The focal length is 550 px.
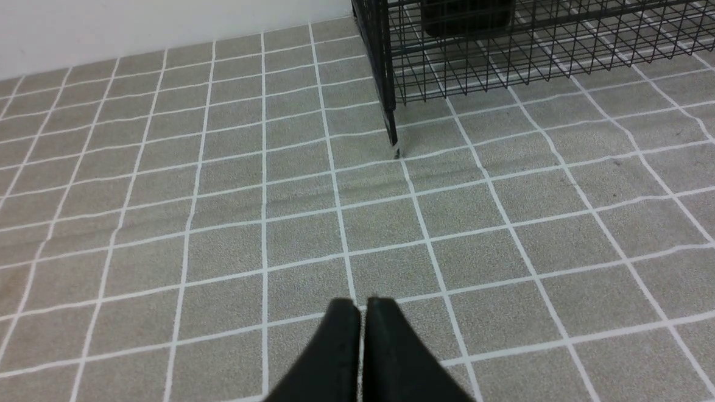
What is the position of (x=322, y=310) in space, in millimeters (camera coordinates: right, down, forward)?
(-18, 57, 286)

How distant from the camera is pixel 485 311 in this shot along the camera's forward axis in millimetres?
274

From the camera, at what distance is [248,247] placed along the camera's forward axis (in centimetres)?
32.8

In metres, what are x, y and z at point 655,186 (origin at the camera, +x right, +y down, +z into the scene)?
(0.172, -0.008, 0.323)

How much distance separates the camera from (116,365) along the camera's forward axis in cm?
27.7

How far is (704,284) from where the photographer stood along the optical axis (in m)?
0.27

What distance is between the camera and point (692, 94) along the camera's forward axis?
1.265ft

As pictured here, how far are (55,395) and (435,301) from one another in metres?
0.19

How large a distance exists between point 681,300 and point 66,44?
54.5 cm

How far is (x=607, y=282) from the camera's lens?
277mm

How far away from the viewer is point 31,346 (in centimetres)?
29.2

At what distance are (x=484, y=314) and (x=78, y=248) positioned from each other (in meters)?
0.25

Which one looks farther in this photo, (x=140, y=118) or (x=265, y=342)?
(x=140, y=118)

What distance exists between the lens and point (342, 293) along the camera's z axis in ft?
0.96

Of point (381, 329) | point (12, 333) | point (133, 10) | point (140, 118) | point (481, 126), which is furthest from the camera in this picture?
point (133, 10)

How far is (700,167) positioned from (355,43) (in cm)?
29.8

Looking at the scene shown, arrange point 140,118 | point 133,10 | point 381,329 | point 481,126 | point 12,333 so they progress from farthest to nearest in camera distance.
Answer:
point 133,10, point 140,118, point 481,126, point 12,333, point 381,329

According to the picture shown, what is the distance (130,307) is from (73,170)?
158 mm

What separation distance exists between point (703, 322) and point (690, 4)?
1.144 ft

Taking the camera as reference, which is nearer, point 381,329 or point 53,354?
point 381,329

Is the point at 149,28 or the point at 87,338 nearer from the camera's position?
the point at 87,338

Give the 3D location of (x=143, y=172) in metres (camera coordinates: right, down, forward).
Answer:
(-0.154, -0.020, 0.396)

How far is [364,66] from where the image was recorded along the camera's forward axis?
0.47 metres
